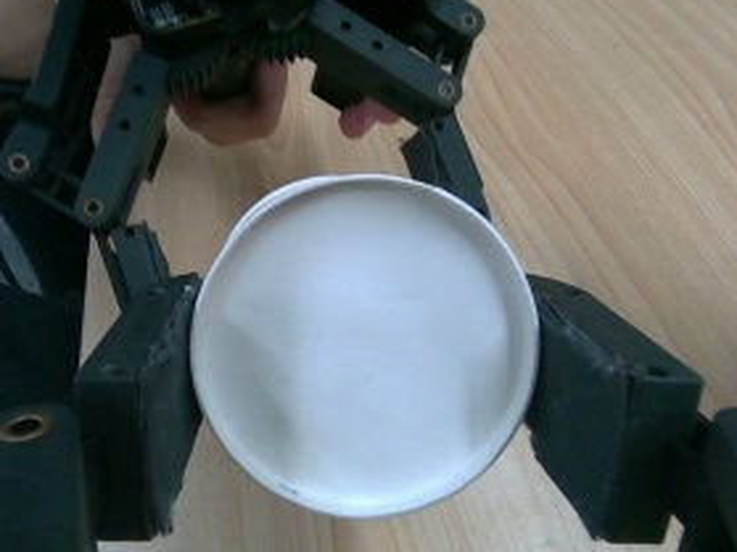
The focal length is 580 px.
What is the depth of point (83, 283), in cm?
51.0
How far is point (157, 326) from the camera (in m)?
0.08
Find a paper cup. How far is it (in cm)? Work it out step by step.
Location: (365, 331)
Edge pixels: (191, 345), (534, 345)
Span in the image = 534 - 191 = 343 px
True span ≈ 5.3 cm
Distance = focal length × true span / span in the image = 580 × 5.3 / 343 = 9.0 cm
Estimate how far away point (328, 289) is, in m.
0.09
